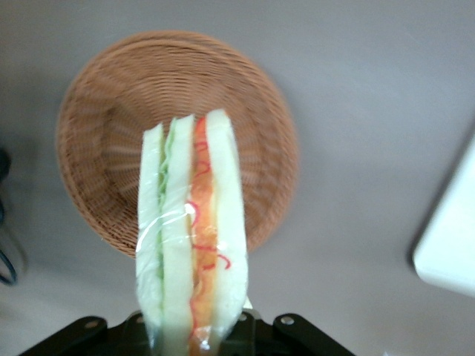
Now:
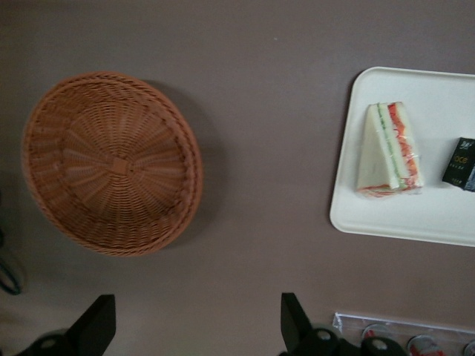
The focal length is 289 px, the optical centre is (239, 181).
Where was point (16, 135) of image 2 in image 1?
[46, 91]
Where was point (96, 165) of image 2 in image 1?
hidden
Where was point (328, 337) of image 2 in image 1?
on the gripper
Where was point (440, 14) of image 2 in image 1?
out of view
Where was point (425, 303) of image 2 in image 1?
out of view
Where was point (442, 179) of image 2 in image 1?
out of view
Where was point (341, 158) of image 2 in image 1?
[445, 195]
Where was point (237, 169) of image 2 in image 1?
[321, 186]
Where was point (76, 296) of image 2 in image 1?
[85, 296]
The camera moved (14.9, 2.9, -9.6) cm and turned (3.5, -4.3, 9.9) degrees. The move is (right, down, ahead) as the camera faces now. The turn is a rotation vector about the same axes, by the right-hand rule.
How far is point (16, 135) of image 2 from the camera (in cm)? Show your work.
Same point in image 1: (46, 91)
Lens distortion: small
With the camera's turn undone = (46, 91) rotated by (-3.5, 4.3, -9.9) degrees = (68, 144)
Shift in x = 68 - 16 = 52 px
Pixels from centre = 68 - 239 = -171 px
Depth = (focal length · move right - pixels from centre · move ahead) / shift = (289 · 14.9 - (-171) · (-9.6)) / 52 = (4306.1 - 1641.6) / 52 = 2664.5 / 52 = 51.2 cm
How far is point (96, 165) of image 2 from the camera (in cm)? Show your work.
Same point in image 1: hidden, so can't triangulate
Estimated depth ≈ 49.3 cm
